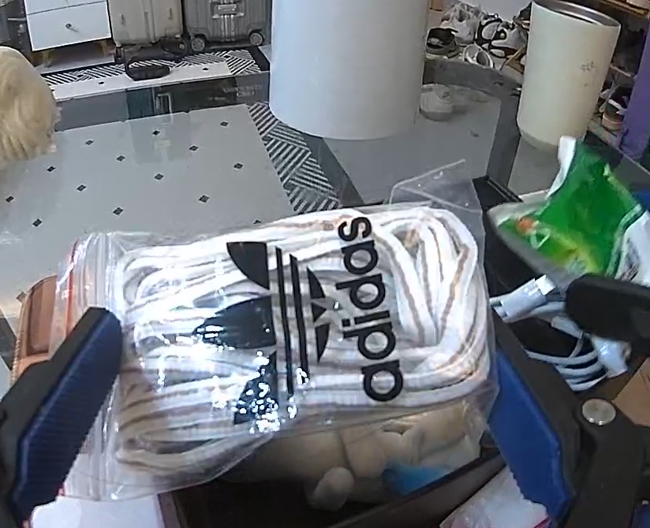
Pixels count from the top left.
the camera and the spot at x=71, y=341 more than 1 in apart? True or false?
true
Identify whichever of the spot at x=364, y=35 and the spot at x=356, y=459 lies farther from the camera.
the spot at x=364, y=35
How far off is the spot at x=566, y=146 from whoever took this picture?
around 6.2 in
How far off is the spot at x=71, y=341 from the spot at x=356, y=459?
around 3.7 in
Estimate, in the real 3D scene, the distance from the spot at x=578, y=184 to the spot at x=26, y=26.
around 82.0 in
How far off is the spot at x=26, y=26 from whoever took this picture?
around 59.3 in
